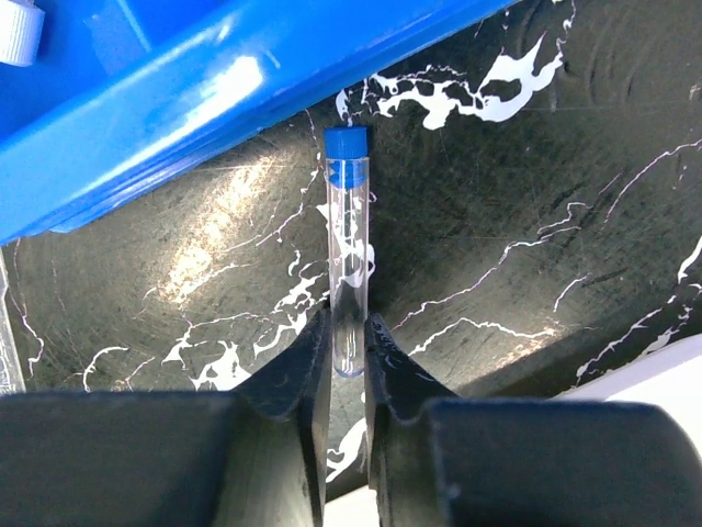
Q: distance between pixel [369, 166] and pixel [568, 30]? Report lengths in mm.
68 mm.

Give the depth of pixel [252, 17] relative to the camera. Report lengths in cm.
4.7 cm.

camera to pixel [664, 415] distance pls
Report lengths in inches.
1.3 in.

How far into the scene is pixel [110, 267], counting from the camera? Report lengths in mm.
152 mm.

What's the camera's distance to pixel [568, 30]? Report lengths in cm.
12.0 cm.

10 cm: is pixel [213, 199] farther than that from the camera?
Yes.

